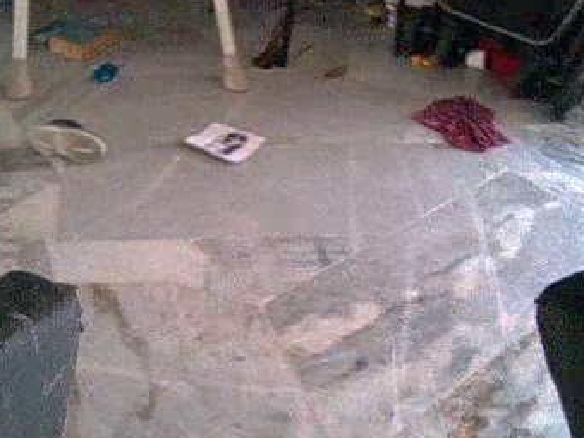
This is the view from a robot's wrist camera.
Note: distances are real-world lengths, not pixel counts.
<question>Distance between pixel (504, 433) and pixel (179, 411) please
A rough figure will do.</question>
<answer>roughly 0.5 meters</answer>
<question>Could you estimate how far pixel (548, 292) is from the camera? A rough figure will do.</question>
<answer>roughly 0.1 meters</answer>
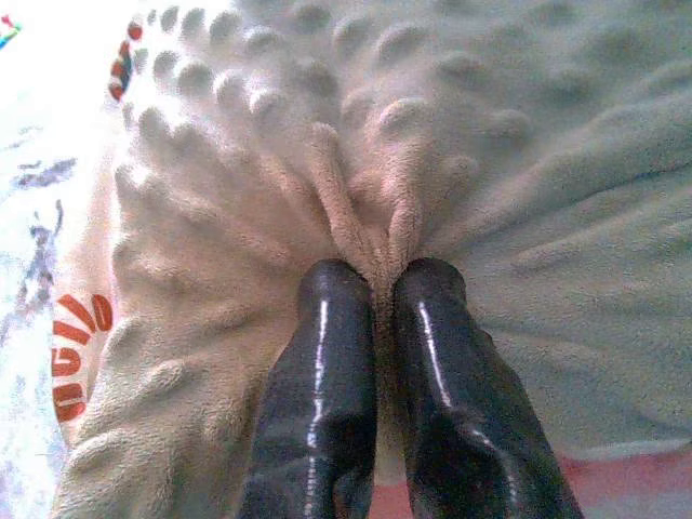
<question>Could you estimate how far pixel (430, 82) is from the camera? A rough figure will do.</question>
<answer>roughly 0.1 meters</answer>
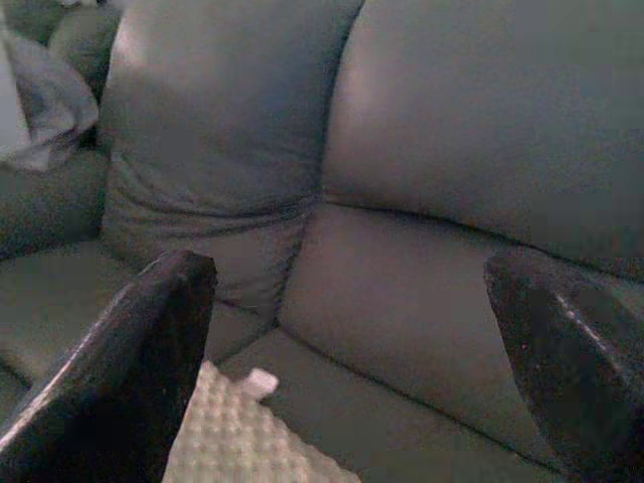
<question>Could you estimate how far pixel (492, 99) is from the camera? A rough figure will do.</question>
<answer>roughly 0.5 meters</answer>
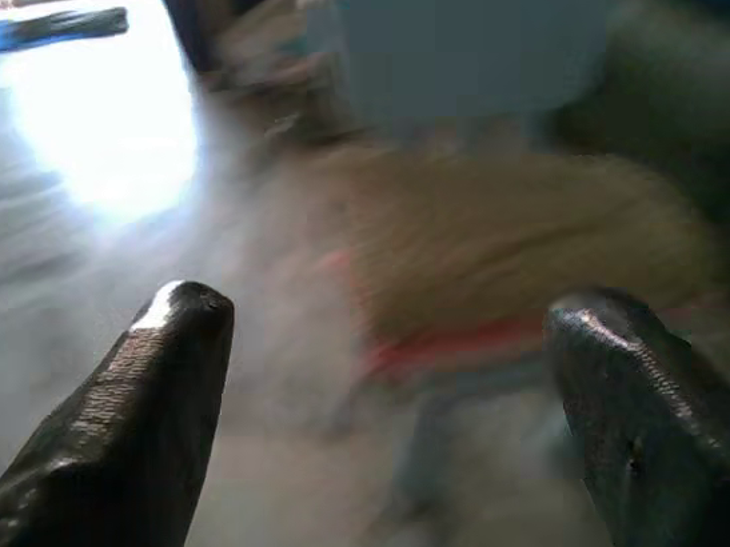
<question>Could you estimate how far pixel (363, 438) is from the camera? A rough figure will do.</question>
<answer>roughly 0.9 meters</answer>
